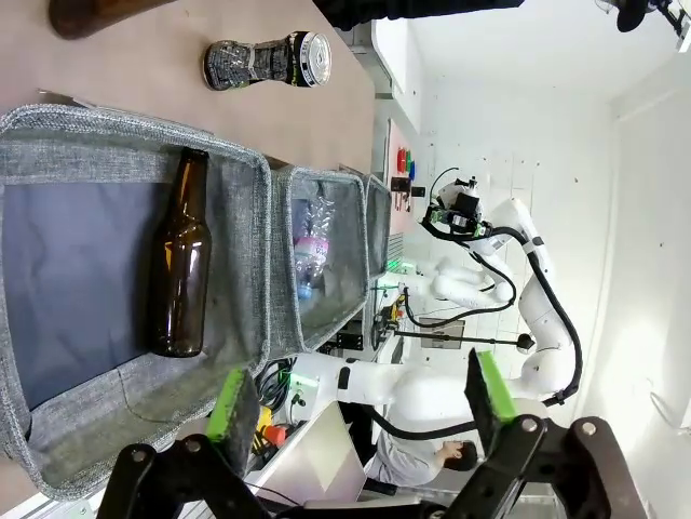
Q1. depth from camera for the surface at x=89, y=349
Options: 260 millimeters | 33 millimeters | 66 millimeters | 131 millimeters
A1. 260 millimeters

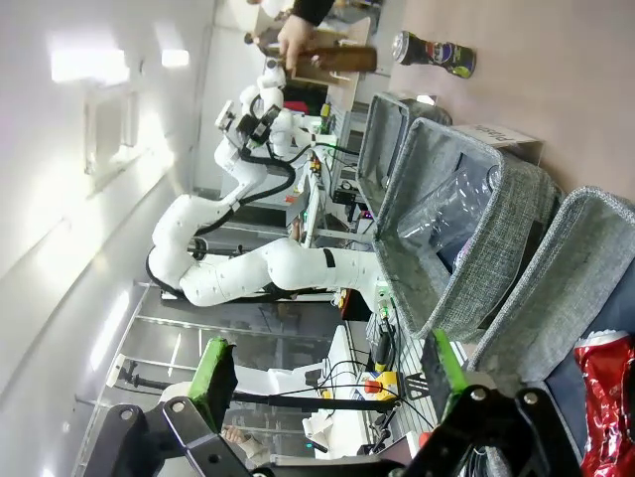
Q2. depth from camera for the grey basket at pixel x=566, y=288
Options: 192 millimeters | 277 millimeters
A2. 277 millimeters

